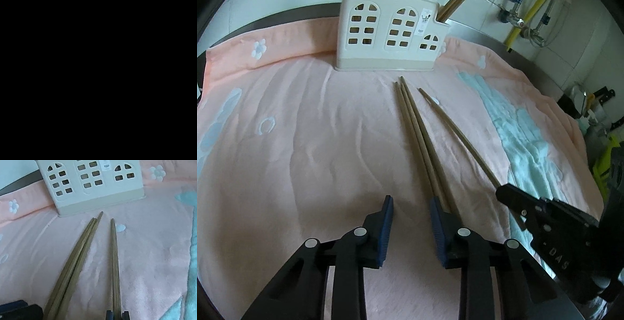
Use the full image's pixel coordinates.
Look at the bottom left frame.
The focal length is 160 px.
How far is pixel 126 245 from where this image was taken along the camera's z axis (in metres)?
0.21

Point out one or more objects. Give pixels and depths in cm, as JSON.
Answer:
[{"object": "white utensil holder", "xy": [89, 181], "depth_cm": 30.8}, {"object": "single wooden chopstick", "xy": [114, 264], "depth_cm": 18.3}]

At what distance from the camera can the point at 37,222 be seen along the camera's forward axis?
1.264ft

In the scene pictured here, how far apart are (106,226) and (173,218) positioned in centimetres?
10.7

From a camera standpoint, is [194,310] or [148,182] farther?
[148,182]

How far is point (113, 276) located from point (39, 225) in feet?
0.84

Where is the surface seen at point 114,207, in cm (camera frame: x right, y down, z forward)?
(3.0, -6.4, 31.8)

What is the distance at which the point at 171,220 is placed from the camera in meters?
0.23

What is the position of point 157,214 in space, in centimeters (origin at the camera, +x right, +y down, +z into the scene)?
(9.6, -4.6, 25.9)

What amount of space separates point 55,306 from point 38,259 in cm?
10.9

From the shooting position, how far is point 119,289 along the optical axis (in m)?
0.15

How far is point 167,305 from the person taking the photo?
0.415 ft

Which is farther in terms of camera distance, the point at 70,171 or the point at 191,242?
the point at 70,171

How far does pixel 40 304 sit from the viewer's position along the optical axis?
0.558 feet

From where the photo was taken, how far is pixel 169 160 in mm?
329

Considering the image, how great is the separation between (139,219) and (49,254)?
15.2 cm

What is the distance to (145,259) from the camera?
0.18 meters

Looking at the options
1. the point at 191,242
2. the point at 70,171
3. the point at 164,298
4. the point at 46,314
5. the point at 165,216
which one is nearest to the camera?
the point at 164,298
